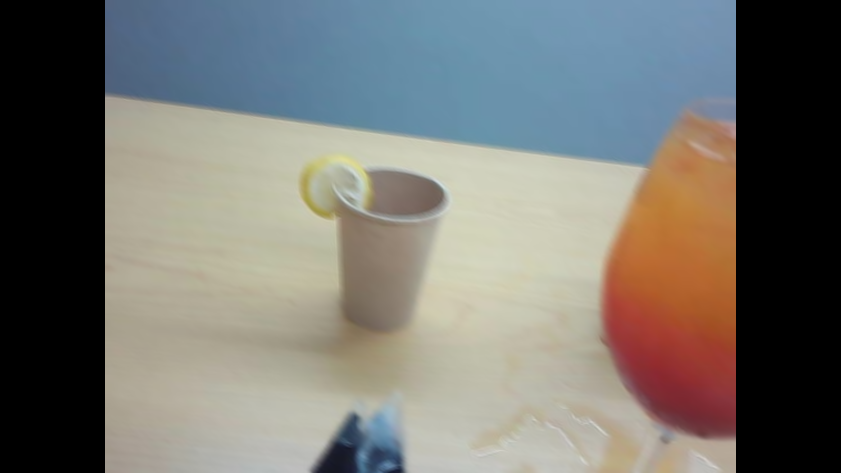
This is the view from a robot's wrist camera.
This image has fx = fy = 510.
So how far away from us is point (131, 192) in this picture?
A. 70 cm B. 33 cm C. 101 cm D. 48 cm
D.
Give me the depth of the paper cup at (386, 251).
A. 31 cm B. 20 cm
A.
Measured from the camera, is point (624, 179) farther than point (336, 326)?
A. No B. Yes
B.
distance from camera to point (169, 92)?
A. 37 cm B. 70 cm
B.
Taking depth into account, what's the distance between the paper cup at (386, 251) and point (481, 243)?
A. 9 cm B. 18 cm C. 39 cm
B.
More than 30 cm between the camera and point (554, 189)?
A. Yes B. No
A.
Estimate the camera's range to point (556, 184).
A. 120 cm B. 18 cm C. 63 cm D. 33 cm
C.
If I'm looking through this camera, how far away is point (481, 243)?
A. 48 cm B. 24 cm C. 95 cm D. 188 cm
A.
